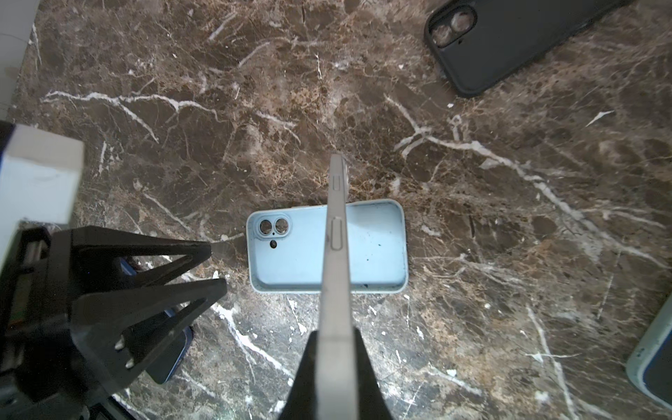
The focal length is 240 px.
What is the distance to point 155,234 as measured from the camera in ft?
0.896

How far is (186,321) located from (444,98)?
0.256 meters

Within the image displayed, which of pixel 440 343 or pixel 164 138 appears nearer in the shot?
pixel 440 343

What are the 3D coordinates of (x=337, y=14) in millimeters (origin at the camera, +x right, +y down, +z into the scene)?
(1, -175, 226)

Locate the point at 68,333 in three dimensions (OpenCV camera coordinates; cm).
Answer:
(-12.9, 5.6, 11.3)

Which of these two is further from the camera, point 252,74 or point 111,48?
point 111,48

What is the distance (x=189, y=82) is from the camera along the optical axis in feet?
0.884

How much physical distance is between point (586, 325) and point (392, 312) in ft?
0.442

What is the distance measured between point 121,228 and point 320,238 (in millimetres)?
258

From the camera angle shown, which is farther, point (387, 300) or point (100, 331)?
point (387, 300)

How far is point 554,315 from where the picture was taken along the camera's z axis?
17.2 cm

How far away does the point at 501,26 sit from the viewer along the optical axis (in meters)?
0.187

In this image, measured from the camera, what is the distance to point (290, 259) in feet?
0.748

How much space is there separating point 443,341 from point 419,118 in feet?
0.574

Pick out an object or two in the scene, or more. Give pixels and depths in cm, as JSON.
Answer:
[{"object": "black case", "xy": [509, 39], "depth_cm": 18.5}, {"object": "phone", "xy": [336, 272], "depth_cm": 8.2}]

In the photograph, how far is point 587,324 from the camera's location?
167mm

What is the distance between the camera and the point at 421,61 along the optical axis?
8.06 inches

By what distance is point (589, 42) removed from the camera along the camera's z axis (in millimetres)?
175
